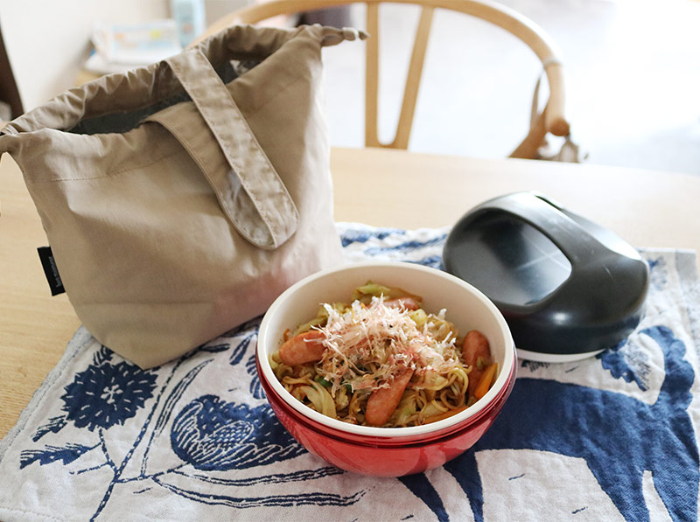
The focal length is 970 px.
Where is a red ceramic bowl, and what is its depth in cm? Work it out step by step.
Pixel: (388, 439)
Endpoints: (258, 367), (514, 376)
Size in the image = √((514 - 258)² + (376 - 367)²) = 256 px
Physical size ≈ 13.7 cm
Distance = focal length × physical size / size in the image = 970 × 13.7 / 256 = 51.9 cm
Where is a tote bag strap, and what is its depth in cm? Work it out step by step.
Pixel: (239, 151)
Endpoints: (174, 57), (281, 244)
Size in the image = √((281 - 174)² + (244 - 57)²) = 215 px
Physical size ≈ 13.3 cm
Distance = focal length × physical size / size in the image = 970 × 13.3 / 215 = 60.0 cm
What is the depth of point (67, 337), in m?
0.622
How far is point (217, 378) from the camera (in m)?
0.599
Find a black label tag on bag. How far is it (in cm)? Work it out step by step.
Pixel: (51, 270)
Endpoints: (42, 247), (58, 294)
Size in the image = √((58 - 42)² + (294 - 247)²) = 50 px
Physical size ≈ 3.0 cm
Distance = focal length × physical size / size in the image = 970 × 3.0 / 50 = 58.2 cm
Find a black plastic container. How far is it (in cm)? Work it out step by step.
Pixel: (549, 274)
Endpoints: (458, 222), (635, 327)
Size in the image = √((635 - 458)² + (327 - 222)²) = 206 px
Physical size ≈ 12.8 cm
Distance = focal length × physical size / size in the image = 970 × 12.8 / 206 = 60.3 cm
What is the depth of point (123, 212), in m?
0.558
